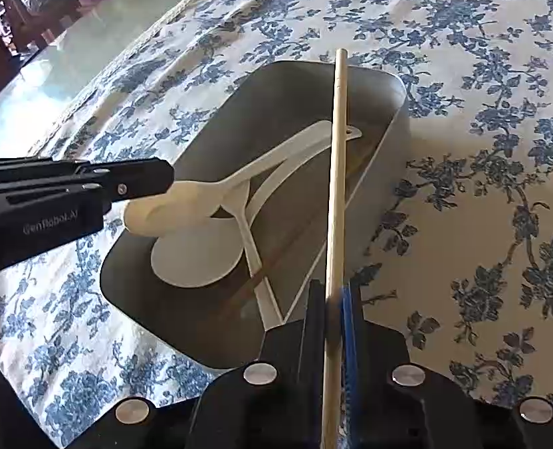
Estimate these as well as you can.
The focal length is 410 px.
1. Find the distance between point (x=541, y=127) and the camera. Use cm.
24.8 cm
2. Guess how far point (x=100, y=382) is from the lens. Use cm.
24.4 cm
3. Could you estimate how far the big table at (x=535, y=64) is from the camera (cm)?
28.5 cm
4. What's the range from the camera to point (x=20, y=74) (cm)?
70.2 cm
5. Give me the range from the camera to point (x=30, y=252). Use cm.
12.0 cm
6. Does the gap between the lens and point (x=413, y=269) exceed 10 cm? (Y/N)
Y
